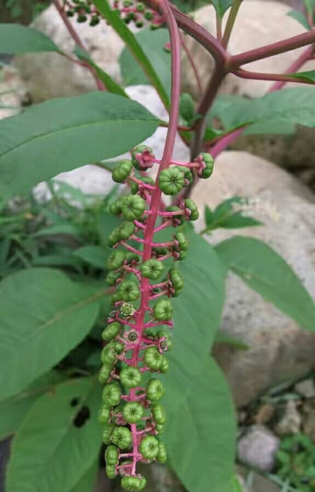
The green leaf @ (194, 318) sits 28.0 centimeters from the camera.
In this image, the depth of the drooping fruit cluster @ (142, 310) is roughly 22.1 centimeters.
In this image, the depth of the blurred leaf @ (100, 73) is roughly 29.8 centimeters.
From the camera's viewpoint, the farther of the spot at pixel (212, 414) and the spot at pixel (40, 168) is the spot at pixel (212, 414).
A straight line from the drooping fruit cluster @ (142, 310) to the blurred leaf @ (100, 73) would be 12.5 centimeters long.
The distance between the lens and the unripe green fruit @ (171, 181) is 20.9 centimeters.
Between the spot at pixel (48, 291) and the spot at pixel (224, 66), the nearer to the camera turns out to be the spot at pixel (224, 66).
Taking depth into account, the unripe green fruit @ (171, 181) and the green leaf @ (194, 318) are 8.7 centimeters apart.
